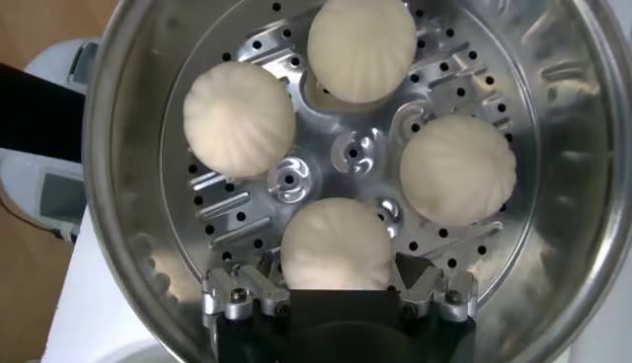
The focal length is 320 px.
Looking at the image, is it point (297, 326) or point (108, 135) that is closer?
point (297, 326)

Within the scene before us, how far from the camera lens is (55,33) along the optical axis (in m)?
1.122

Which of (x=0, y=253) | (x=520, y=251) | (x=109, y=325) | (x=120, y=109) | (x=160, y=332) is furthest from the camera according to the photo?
(x=0, y=253)

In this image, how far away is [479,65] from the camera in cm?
23.8

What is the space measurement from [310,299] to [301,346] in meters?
0.032

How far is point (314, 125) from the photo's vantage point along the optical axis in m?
0.239

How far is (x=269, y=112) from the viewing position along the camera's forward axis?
0.648 feet

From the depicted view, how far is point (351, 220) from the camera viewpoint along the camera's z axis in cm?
22.9

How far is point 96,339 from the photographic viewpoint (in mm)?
375

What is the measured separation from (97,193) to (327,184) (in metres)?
0.140

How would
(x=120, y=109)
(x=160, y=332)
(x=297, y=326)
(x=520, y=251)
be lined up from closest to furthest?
(x=297, y=326) → (x=160, y=332) → (x=120, y=109) → (x=520, y=251)

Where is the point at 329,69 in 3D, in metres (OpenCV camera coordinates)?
(0.006, -0.075, 0.213)

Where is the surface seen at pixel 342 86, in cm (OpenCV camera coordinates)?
(1.5, -6.5, 21.6)

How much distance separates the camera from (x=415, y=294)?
0.155m

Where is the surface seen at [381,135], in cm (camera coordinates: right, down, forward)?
(4.6, -3.5, 23.8)

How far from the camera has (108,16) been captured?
3.697 feet

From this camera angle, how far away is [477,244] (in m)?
0.232

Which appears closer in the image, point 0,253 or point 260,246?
point 260,246

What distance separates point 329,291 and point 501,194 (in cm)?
12.3

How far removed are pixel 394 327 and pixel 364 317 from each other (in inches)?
0.53

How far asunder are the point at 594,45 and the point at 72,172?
42.95 inches

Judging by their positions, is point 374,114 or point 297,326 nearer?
point 297,326

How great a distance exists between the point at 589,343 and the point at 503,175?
32.4 centimetres
